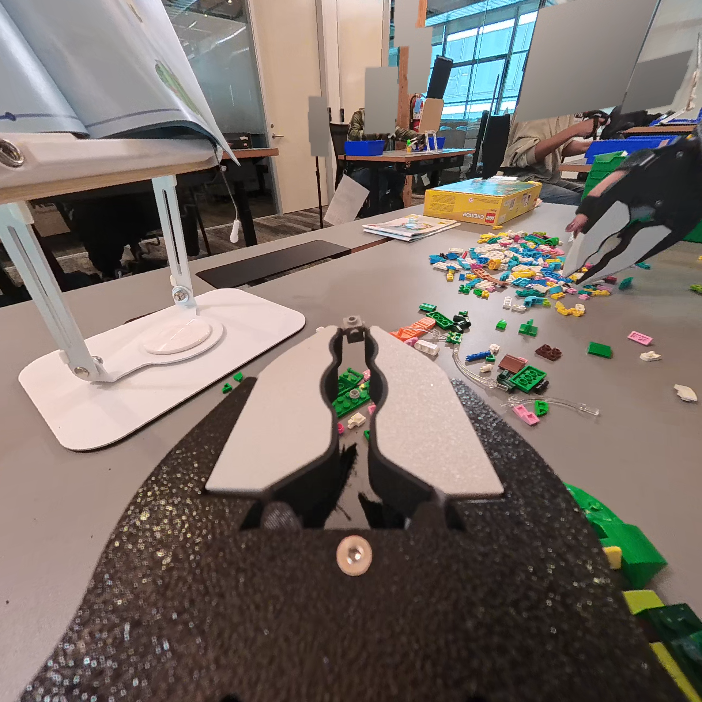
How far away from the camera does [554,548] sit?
54mm

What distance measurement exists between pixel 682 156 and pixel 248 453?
457 mm

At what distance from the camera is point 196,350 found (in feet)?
0.912

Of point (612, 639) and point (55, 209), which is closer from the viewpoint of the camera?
point (612, 639)

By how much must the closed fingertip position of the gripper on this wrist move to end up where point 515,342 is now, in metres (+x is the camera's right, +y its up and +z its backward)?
(0.165, 0.000, -0.151)

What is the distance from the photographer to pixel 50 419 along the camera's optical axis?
218 mm

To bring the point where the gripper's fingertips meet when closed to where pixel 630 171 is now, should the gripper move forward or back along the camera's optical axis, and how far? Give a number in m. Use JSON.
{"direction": "forward", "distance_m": 0.166}

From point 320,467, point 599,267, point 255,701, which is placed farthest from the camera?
point 599,267

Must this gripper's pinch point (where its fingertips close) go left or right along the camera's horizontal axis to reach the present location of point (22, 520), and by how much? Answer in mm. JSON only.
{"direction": "left", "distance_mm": 182}

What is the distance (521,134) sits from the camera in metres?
1.890

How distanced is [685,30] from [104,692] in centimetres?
744.6

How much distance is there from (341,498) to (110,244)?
6.909ft

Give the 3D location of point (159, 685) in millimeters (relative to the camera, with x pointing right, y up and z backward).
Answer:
(-24, -42, -37)

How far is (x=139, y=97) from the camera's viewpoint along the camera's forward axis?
0.627 ft

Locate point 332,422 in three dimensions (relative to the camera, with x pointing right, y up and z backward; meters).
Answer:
(-0.005, -0.019, -0.079)

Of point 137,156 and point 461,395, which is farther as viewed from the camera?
point 137,156

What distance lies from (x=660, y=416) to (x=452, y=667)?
0.274 meters

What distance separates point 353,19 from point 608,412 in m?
5.558

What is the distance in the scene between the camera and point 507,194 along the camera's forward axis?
64.0 centimetres

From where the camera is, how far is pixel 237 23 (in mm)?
3013

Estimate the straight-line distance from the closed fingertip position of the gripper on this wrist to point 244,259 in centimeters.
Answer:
43.7

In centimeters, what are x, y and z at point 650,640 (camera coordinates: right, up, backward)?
(10.6, -10.2, -10.4)

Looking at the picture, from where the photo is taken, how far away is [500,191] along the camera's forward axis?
0.675m

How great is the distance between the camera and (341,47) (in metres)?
3.809

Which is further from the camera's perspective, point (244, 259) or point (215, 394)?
point (244, 259)

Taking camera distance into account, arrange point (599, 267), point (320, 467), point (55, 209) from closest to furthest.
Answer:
point (320, 467) < point (599, 267) < point (55, 209)

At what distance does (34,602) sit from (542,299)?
46.9cm
